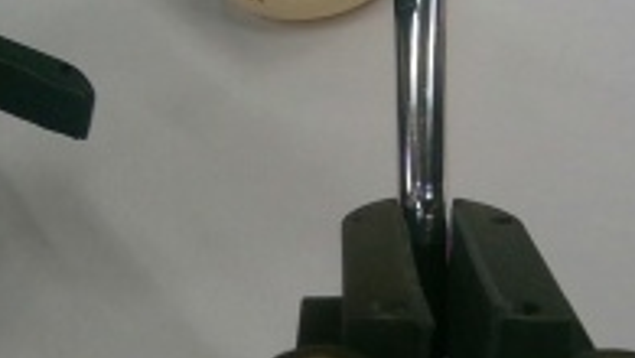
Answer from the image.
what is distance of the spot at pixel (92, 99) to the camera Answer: 21.8 cm.
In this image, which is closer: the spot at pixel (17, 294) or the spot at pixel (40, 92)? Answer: The spot at pixel (40, 92).
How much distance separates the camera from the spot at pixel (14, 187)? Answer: 31.0 cm.
